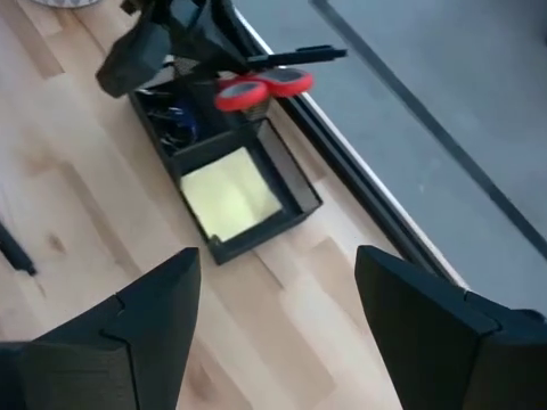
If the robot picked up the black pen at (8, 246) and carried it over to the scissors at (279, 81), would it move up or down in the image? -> up
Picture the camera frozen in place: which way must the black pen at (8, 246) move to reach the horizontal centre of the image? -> right
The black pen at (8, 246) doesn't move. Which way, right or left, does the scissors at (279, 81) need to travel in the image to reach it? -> left
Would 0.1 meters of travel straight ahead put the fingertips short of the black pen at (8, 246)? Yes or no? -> yes
